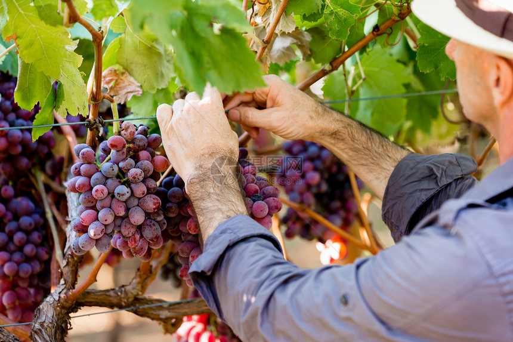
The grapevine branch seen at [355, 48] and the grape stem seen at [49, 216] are 0.519m apart.
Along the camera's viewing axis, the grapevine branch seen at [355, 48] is 0.896m out.
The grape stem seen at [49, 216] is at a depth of 0.967m.
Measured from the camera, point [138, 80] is 0.803m away.
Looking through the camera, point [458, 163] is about 0.851m away.
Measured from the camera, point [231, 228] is 0.672m away.
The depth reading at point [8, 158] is 0.948m.
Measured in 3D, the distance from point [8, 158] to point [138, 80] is 0.279m.
